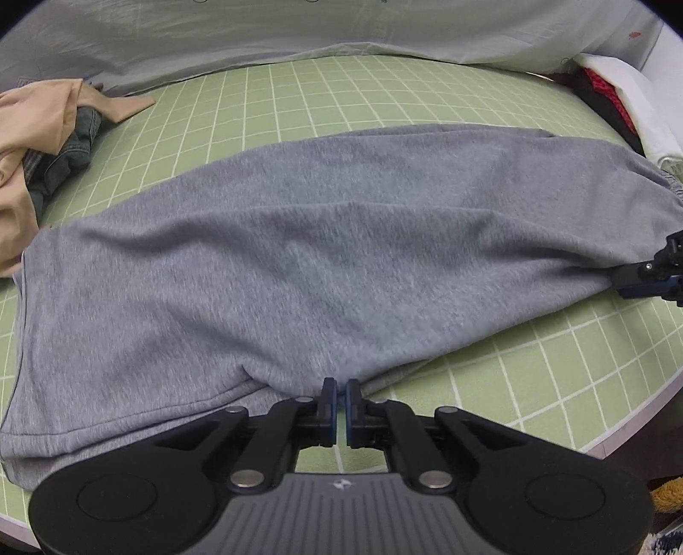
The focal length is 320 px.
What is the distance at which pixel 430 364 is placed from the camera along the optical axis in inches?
7.32

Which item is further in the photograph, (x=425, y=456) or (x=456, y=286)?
(x=456, y=286)

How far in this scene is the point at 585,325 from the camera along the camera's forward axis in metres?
0.199

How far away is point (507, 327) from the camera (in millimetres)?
179

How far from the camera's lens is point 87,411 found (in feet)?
0.521

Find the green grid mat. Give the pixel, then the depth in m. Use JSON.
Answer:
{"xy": [298, 111], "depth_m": 0.323}

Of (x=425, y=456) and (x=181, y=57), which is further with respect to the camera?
(x=181, y=57)

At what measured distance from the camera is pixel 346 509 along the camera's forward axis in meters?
0.053

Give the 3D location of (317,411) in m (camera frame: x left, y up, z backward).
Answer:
(0.008, -0.034, -0.105)

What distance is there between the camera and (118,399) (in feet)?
0.546

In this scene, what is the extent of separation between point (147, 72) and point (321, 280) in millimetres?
578

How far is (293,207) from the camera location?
200 millimetres

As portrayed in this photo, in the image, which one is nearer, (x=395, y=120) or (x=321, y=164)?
(x=321, y=164)

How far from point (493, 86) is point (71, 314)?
66.9 centimetres

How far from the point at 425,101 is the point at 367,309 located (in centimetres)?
33.7

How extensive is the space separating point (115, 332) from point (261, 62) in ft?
1.660

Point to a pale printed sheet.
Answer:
[341,30]

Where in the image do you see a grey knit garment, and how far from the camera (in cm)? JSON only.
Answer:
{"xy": [324, 238], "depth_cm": 19.9}

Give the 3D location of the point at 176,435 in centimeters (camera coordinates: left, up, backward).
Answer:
(4.6, -3.5, -7.7)

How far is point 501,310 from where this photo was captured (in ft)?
0.590
